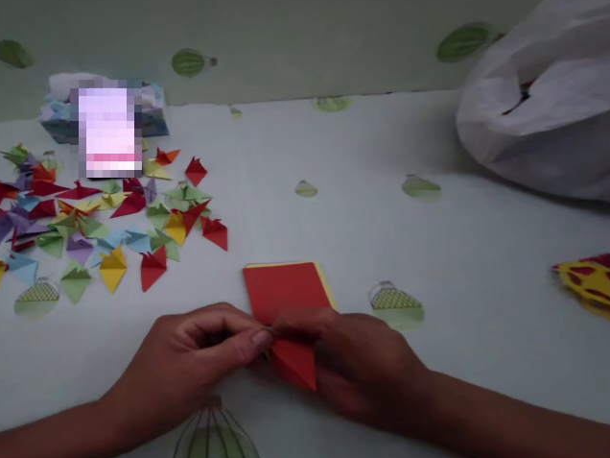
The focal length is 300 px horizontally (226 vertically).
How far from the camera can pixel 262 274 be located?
0.299m

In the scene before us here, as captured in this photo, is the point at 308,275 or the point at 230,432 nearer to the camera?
the point at 230,432

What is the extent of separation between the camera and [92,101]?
34.6 cm

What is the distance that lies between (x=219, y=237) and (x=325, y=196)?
15.0cm

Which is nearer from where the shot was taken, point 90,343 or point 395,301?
point 90,343

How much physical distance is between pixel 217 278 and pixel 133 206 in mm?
158

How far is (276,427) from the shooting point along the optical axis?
0.764 ft

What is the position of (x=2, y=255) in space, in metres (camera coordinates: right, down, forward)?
(-0.320, 0.041, 0.240)

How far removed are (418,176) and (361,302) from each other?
0.234m

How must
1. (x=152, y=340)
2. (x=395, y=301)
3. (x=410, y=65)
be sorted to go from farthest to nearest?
(x=410, y=65)
(x=395, y=301)
(x=152, y=340)

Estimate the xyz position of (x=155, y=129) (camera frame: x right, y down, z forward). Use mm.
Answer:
(-211, -196, 392)

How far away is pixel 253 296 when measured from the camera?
0.943 ft

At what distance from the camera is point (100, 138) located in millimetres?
354

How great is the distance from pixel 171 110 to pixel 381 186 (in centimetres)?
35.3

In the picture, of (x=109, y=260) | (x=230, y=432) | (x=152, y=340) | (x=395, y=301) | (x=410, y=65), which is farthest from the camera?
(x=410, y=65)

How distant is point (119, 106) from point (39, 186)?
185 millimetres

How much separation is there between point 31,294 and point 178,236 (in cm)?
17.0

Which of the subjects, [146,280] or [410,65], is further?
[410,65]

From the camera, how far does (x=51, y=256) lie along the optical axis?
0.259m

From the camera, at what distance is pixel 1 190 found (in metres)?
0.278

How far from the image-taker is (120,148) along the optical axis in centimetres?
35.7

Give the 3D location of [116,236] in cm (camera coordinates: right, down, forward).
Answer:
(-20.5, 1.2, 29.0)

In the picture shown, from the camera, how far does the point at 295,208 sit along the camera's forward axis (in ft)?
1.222
